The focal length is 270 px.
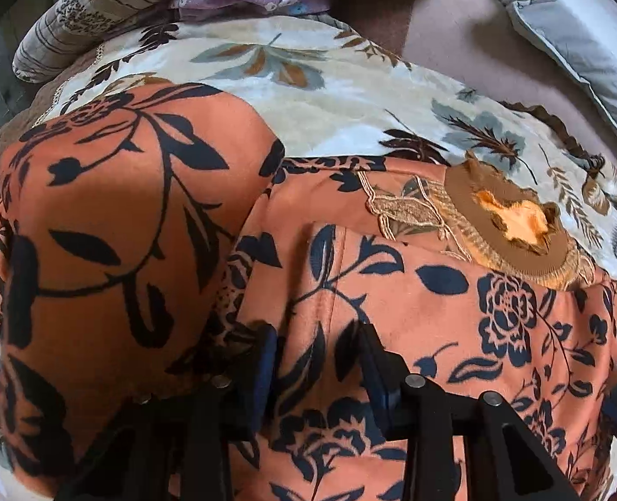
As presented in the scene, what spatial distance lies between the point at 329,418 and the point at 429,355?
0.060 meters

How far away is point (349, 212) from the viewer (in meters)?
0.160

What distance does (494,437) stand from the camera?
4.5 cm

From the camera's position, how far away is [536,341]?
0.419 ft

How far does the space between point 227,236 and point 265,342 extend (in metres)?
0.043

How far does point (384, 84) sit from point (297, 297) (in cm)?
26.1

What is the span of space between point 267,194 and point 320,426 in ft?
0.423

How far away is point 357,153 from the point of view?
0.185 m

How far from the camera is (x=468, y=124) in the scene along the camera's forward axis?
0.829ft

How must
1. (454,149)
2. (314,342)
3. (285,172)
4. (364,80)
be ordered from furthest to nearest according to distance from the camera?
(364,80), (454,149), (285,172), (314,342)

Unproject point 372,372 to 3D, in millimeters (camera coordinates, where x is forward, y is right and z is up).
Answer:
(86, 23, -44)

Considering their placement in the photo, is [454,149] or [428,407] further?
[454,149]

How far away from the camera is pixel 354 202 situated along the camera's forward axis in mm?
164

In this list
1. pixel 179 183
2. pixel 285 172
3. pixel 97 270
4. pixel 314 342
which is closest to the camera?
pixel 97 270

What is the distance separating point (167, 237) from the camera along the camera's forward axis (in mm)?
74

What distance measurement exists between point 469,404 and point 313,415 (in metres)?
0.070

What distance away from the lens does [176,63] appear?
0.226m

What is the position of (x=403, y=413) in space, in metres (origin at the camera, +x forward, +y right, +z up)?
(0.066, 0.029, -0.049)

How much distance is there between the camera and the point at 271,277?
135 millimetres

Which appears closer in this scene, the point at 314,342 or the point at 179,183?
the point at 179,183

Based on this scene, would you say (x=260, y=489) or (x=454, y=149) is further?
(x=454, y=149)

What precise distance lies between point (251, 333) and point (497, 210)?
0.664 feet

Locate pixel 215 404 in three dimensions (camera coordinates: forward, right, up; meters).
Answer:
(0.063, -0.027, -0.043)
